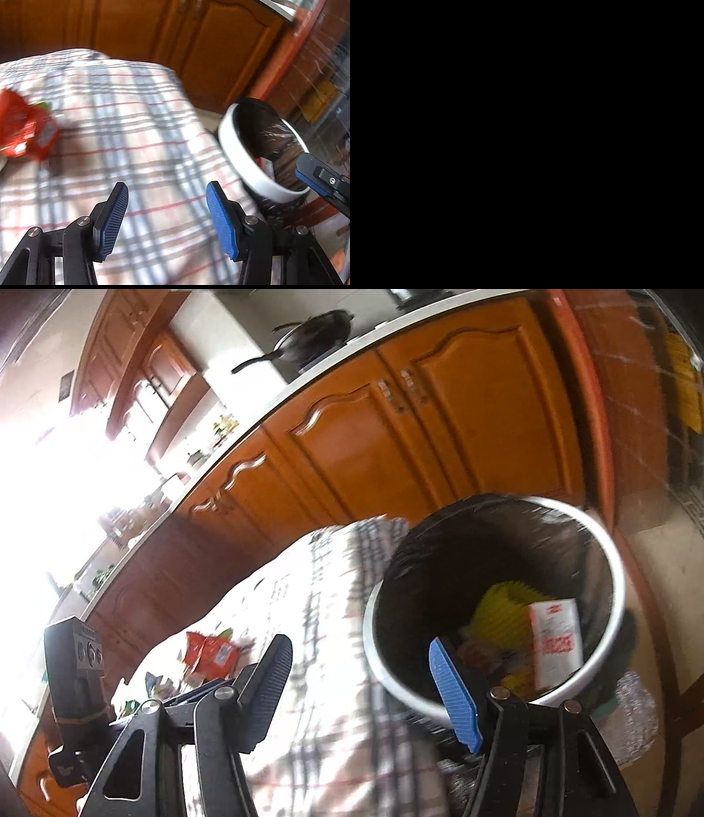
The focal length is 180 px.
The straight-line distance between the spot at pixel (93, 20) and the plaid tablecloth at (117, 126) is 0.69 metres.
The depth of the red snack wrapper at (23, 129) is 0.13 metres.
The depth of the spot at pixel (319, 105) exceeds that of the plaid tablecloth at (117, 126) by 0.68 metres.
